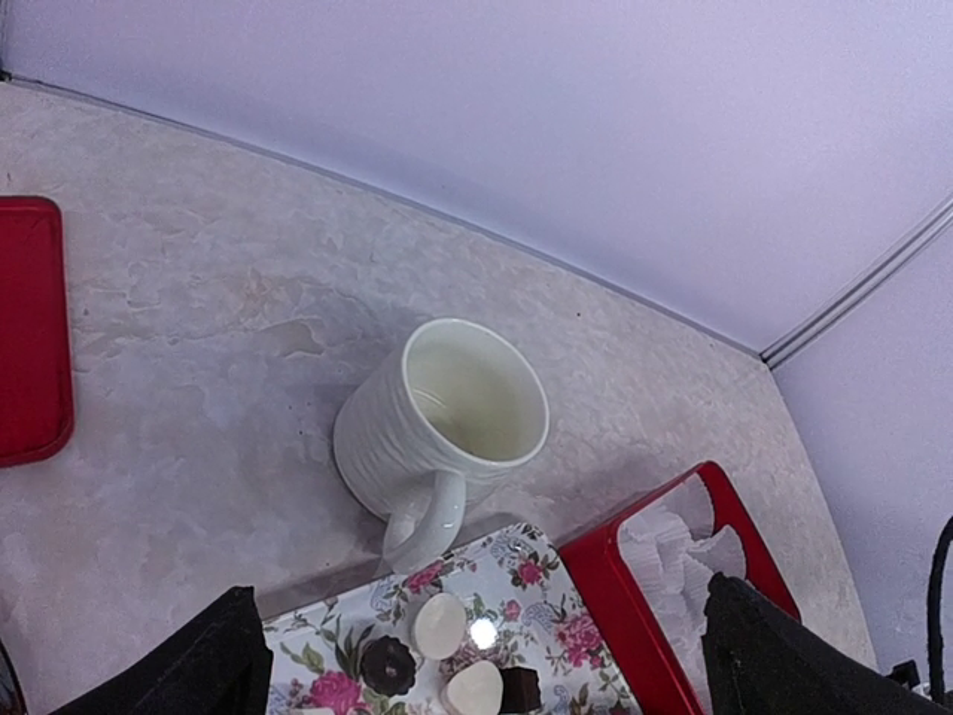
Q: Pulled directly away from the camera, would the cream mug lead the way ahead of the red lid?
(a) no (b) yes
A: b
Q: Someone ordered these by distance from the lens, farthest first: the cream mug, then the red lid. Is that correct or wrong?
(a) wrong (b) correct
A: b
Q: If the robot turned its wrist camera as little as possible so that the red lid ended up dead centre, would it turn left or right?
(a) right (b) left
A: b
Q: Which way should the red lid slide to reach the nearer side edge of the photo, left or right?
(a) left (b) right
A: a
